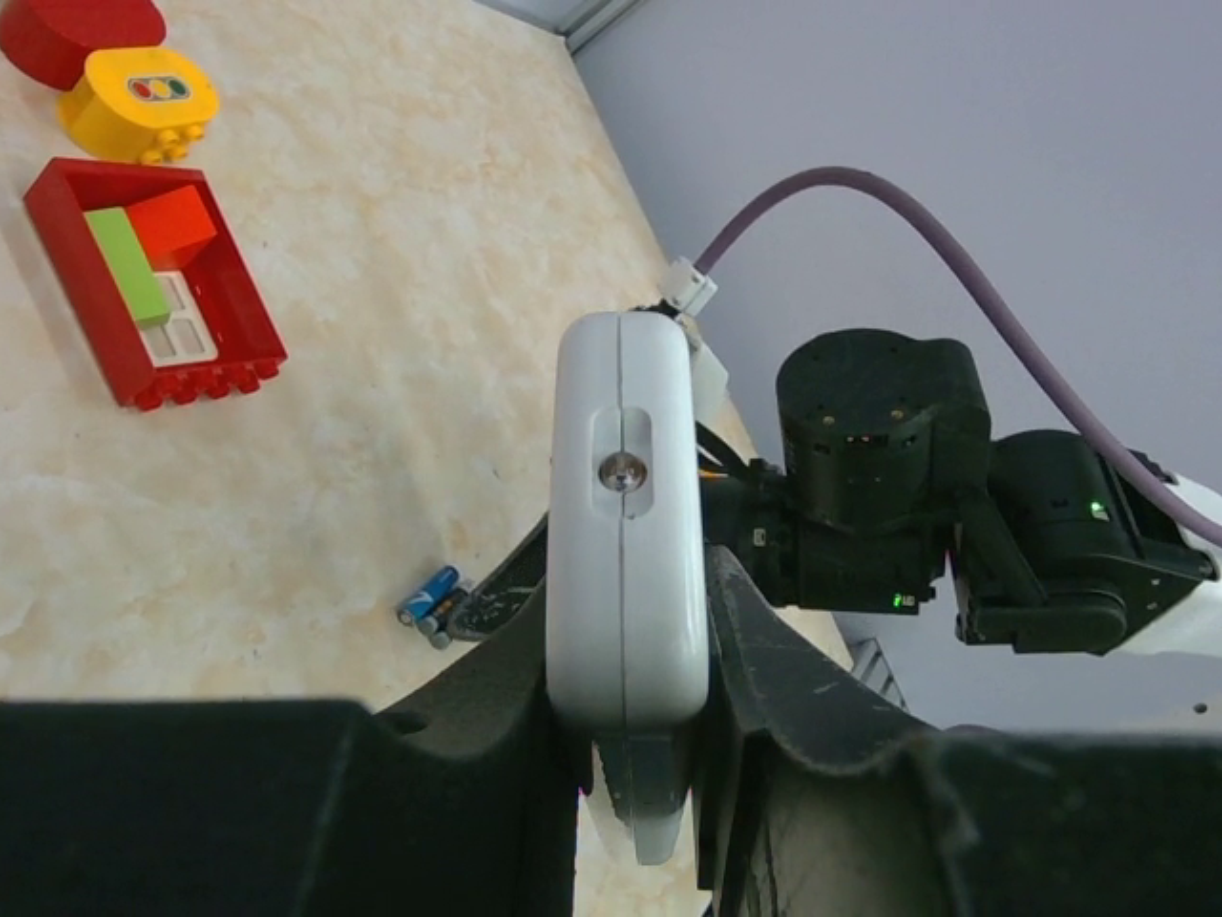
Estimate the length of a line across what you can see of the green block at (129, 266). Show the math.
True size ≈ 5.1 cm
Edges: (104, 211), (156, 323)
Size in pixels = sqrt((156 - 104)^2 + (323 - 211)^2) = 123 px
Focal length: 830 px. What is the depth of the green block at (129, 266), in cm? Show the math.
Distance = focal length * true size / size in pixels = 830 * 5.1 / 123 = 34.4 cm
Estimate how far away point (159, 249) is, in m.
0.362
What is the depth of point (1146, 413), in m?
0.717
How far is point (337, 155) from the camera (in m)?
0.505
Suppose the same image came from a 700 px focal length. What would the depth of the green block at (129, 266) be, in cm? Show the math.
Distance = focal length * true size / size in pixels = 700 * 5.1 / 123 = 29.0 cm
